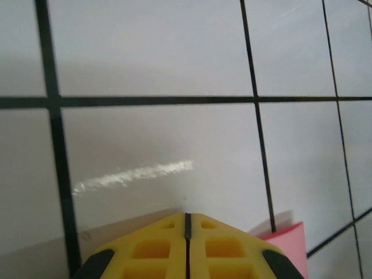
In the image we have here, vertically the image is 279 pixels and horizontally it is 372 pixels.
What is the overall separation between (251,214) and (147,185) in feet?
0.202

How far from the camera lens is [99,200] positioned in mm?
79

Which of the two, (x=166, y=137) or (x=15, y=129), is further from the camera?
(x=166, y=137)

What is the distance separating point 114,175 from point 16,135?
3.2 centimetres

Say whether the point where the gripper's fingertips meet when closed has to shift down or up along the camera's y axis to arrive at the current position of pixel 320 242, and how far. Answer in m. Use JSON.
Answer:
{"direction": "down", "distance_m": 0.035}

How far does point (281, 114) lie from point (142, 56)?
92 millimetres

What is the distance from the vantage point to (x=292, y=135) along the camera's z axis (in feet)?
0.477

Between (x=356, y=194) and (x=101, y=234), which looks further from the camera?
(x=356, y=194)

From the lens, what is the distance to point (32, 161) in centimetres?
7.0

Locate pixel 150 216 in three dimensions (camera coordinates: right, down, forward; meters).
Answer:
(-0.013, 0.029, 0.089)

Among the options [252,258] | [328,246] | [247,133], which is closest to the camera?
[252,258]

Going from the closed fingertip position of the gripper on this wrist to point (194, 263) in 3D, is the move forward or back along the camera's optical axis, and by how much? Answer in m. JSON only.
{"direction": "back", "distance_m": 0.035}

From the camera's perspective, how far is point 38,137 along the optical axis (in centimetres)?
7.1

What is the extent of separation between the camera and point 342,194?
0.176m

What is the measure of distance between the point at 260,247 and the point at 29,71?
0.088m

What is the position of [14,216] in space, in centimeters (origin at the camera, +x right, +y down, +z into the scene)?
(-5.0, 2.2, 6.6)

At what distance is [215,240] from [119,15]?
0.291 ft

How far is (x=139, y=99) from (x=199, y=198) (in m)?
0.050

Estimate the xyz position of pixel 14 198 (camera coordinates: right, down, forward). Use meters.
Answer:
(-0.050, 0.017, 0.067)

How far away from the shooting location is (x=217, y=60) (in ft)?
0.378

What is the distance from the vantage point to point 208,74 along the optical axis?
0.111 m

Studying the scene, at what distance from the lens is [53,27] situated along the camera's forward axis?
0.248ft

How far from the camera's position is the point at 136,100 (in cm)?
9.0

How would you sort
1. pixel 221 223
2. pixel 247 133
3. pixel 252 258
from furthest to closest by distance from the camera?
pixel 247 133 → pixel 221 223 → pixel 252 258

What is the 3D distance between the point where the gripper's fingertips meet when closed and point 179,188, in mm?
15

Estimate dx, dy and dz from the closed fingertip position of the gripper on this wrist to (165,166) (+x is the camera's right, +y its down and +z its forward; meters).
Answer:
(-0.009, -0.024, 0.001)

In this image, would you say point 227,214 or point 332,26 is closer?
point 227,214
